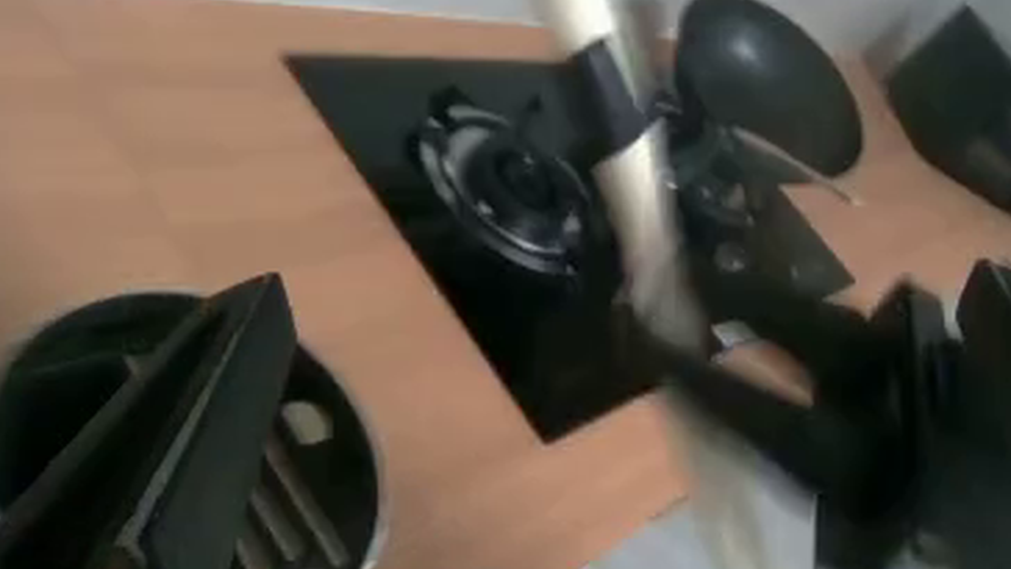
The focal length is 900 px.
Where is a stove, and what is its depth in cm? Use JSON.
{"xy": [451, 131], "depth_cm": 80.8}
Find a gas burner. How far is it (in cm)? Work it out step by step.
Location: (515, 192)
Endpoints: (430, 116), (579, 254)
Size in pixels = sqrt((579 - 430)^2 + (254 - 116)^2) = 203 px
Real size ≈ 18.6 cm
Depth = focal length * real size / size in pixels = 900 * 18.6 / 203 = 82.5 cm
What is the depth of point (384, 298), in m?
0.660
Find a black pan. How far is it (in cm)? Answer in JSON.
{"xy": [762, 81], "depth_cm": 107.0}
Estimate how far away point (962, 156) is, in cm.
150.3
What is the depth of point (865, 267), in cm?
111.7
